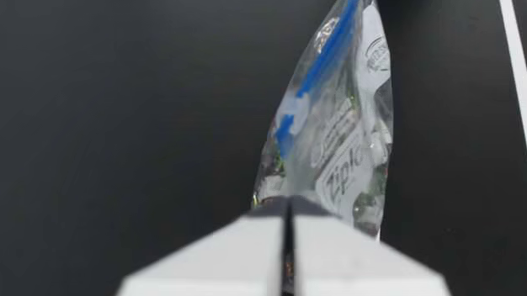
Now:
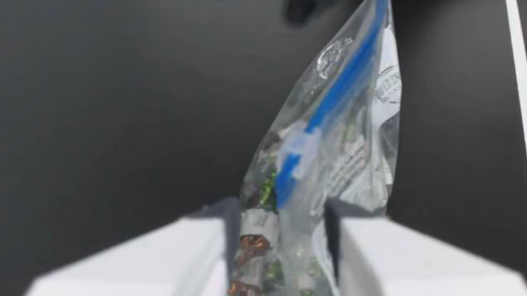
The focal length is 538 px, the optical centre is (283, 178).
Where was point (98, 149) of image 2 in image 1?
[131, 140]
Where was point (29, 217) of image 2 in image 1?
[80, 203]
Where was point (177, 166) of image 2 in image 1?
[201, 147]
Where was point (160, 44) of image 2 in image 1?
[175, 43]
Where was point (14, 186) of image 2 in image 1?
[64, 178]
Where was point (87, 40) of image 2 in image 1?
[110, 47]
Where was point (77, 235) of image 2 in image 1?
[122, 214]
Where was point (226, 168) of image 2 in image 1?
[244, 145]
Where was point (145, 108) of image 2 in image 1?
[168, 100]
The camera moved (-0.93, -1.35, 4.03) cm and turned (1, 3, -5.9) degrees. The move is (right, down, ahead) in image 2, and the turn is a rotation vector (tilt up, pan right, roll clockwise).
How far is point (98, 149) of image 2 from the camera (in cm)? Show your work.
Same point in image 1: (131, 140)
Lens distortion: small
Without the rotation = (131, 140) rotated by (-1, -3, 5.9) degrees = (105, 132)
Shift in y = 132 − 149 = -17 px
Pixels from centre = 132 − 178 = -46 px
Depth = (focal length × move down − pixels from centre × move ahead) ÷ shift = (538 × (-1.35) − (-46) × 4.03) ÷ (-17) = (-726.3 − (-185.38)) ÷ (-17) = -540.92 ÷ (-17) = 31.8 cm
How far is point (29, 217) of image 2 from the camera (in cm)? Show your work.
Same point in image 1: (80, 203)
Lens distortion: small
Without the rotation = (80, 203) rotated by (-1, -3, 5.9) degrees = (45, 190)
Shift in y = 190 − 217 = -27 px
Pixels from centre = 190 − 178 = 12 px
Depth = (focal length × move down − pixels from centre × move ahead) ÷ shift = (538 × (-1.35) − 12 × 4.03) ÷ (-27) = (-726.3 − 48.36) ÷ (-27) = -774.66 ÷ (-27) = 28.7 cm
